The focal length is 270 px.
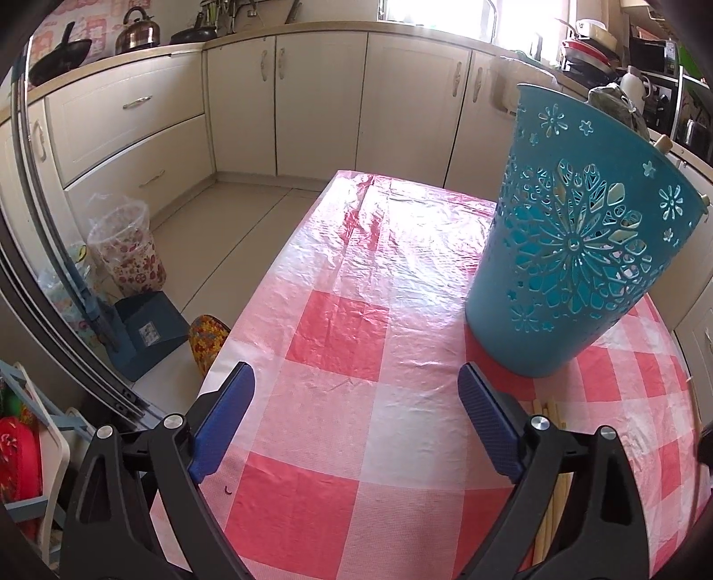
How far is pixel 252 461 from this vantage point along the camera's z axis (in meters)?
0.107

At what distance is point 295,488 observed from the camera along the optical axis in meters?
0.101

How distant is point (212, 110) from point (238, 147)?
9.78 inches

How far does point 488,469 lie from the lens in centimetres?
11.2

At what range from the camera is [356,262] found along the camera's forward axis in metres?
0.214

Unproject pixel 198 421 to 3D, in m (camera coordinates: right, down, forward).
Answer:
(-0.047, 0.040, 0.066)

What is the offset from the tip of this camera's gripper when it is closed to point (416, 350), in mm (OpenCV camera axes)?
(39, 3, 34)

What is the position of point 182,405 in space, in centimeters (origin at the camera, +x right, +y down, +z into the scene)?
(-40.2, 27.0, 50.6)

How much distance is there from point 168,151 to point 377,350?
123.2 centimetres

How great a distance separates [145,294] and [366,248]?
80.6cm

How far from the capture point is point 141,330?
0.608 meters

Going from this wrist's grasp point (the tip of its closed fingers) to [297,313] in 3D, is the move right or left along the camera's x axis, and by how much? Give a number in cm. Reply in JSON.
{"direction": "left", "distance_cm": 3.7}

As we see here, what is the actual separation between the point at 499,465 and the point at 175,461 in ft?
0.309

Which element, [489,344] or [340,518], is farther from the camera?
[489,344]

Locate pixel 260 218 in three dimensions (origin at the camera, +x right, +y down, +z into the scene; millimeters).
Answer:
(-388, -293, 1050)

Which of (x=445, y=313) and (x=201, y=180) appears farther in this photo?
(x=201, y=180)

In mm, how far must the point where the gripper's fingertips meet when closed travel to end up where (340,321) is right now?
46

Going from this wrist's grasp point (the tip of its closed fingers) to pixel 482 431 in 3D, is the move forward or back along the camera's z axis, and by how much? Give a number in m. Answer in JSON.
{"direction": "back", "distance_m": 0.048}

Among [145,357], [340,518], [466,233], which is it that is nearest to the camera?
[340,518]

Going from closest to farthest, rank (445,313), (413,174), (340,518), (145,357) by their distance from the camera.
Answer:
1. (340,518)
2. (445,313)
3. (145,357)
4. (413,174)

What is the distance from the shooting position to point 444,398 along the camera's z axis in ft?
0.469

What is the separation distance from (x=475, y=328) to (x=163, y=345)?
70.6cm

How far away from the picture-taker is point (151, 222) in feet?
2.977

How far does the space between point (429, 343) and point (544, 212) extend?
106 mm

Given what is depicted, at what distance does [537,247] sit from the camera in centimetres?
11.1

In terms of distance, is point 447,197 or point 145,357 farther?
point 145,357

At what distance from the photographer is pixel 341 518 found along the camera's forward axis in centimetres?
9.2
